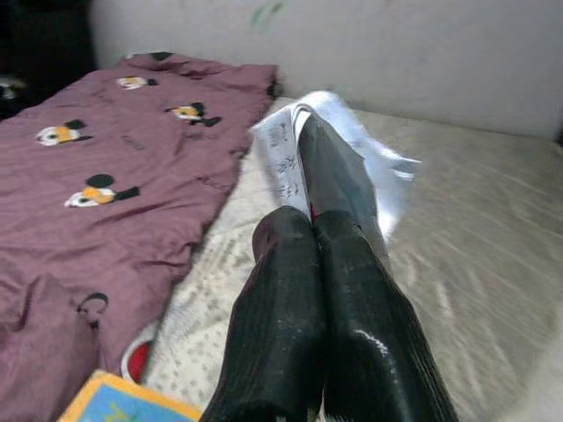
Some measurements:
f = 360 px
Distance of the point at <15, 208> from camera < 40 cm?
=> no
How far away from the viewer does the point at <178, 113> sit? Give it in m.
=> Around 1.101 m.
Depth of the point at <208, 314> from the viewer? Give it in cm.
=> It's roughly 55.1 cm from the lens.
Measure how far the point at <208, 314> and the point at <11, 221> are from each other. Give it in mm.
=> About 410 mm apart.
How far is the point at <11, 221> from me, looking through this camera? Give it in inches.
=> It's 25.2 in away.
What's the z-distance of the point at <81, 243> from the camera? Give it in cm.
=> I'd say 61.2 cm.
